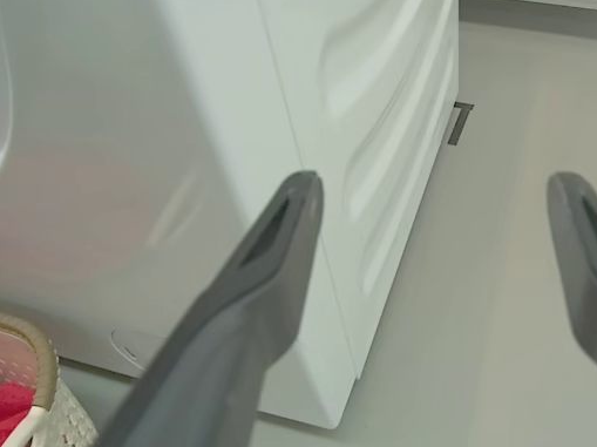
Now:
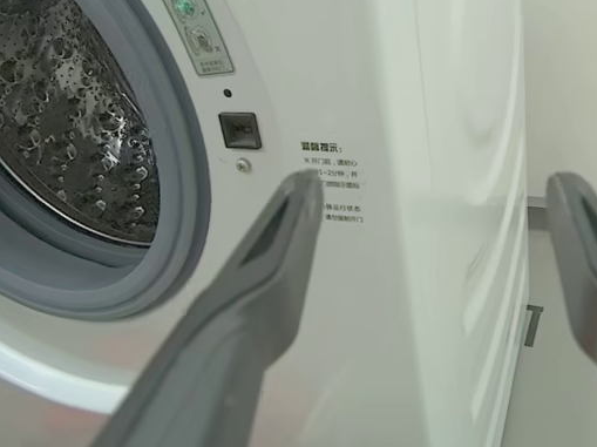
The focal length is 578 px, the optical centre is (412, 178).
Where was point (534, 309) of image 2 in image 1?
[463, 106]
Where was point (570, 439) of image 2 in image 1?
[481, 243]
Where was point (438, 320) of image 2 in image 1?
[255, 88]
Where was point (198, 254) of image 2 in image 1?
out of view
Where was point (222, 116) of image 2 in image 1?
out of view
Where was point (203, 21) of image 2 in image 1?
out of view
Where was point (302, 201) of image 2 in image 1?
on the gripper
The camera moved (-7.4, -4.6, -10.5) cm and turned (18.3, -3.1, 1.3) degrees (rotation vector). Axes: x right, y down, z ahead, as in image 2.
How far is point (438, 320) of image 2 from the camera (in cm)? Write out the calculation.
Match in image 1: (255, 88)
Lens distortion: small
Without the rotation = (255, 88) rotated by (-18.3, 3.1, -1.3) degrees = (288, 277)
Disparity in x = 288 - 438 = -150 px
Pixels from centre = 288 - 412 = -124 px
Depth = (focal length * move right - pixels from centre * move ahead) / disparity = (578 * (-7.4) - (-124) * (-10.5)) / (-150) = (-4277.2 - 1302) / (-150) = -5579.2 / (-150) = 37.2 cm
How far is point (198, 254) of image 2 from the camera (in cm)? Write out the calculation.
Match in image 1: out of view, so can't triangulate
Depth by eye ≈ 38.1 cm
